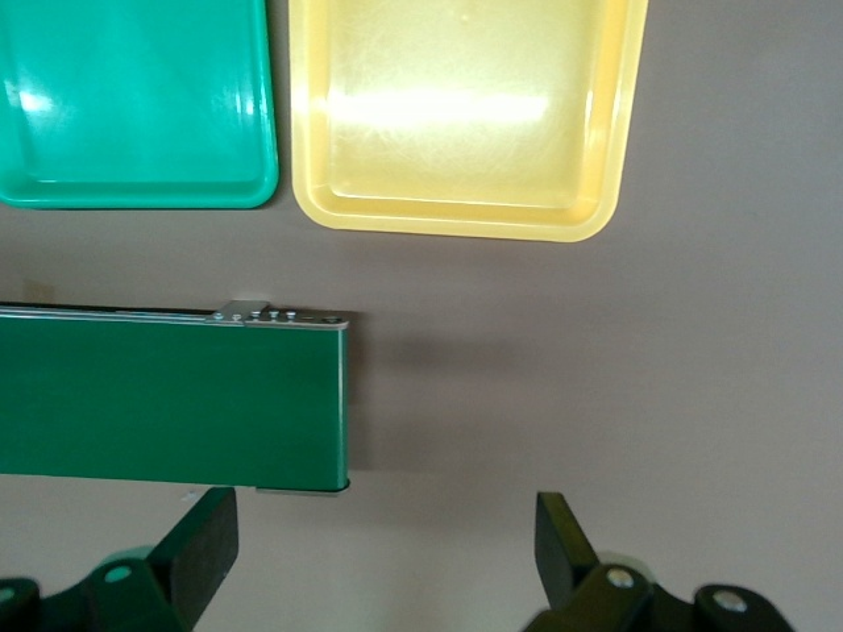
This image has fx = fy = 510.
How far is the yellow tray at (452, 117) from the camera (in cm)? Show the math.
Real span ≈ 26.4 cm
Edges: (293, 120), (628, 120)
Apparent span = 628 - 293 = 335 px
Depth = focal length · real span / apparent span = 510 · 26.4 / 335 = 40.2 cm
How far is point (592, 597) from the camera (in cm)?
9.8
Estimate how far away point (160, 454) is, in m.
0.443
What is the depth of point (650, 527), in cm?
53.0
